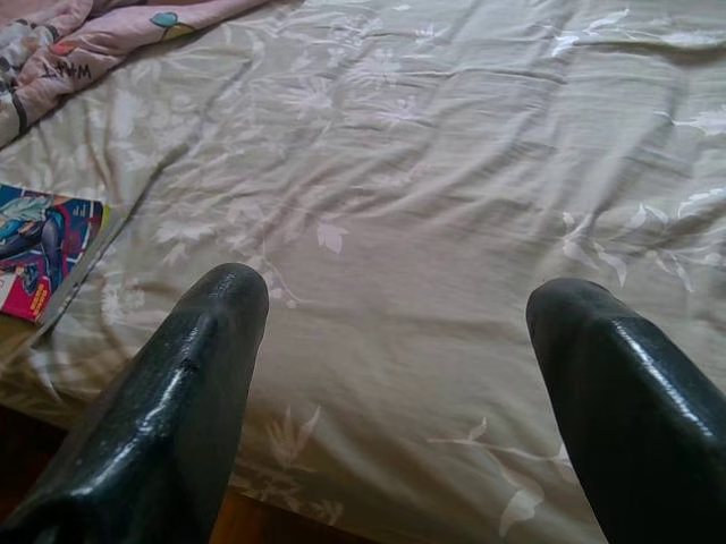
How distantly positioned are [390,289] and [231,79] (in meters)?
0.43

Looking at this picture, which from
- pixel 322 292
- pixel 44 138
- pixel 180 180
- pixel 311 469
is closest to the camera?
pixel 311 469

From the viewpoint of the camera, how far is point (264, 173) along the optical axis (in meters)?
0.56

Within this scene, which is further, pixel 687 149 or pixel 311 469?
pixel 687 149

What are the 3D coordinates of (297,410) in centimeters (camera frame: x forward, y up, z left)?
(40.1, -12.3, 5.8)

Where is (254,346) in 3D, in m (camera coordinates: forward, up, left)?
(0.098, -0.016, 0.023)

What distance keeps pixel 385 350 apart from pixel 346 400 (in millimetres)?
56

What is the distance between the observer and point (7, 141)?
0.64 meters

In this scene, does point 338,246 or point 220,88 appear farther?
point 220,88

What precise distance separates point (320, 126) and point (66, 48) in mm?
408

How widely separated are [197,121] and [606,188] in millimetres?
517

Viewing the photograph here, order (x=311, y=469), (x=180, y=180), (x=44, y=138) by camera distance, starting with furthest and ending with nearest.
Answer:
(x=44, y=138), (x=180, y=180), (x=311, y=469)

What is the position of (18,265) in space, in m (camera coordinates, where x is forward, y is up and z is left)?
(0.500, 0.005, 0.379)

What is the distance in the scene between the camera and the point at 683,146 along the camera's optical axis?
1.663ft

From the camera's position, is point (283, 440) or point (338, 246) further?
point (338, 246)

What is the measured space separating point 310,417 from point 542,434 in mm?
193

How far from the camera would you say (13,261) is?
0.51 m

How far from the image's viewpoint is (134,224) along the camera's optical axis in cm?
53.1

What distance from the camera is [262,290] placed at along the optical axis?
0.10 m

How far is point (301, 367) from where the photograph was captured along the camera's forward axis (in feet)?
1.36

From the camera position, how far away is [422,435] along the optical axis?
0.38 meters

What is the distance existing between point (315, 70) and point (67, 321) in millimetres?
460

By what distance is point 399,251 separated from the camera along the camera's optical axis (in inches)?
18.51
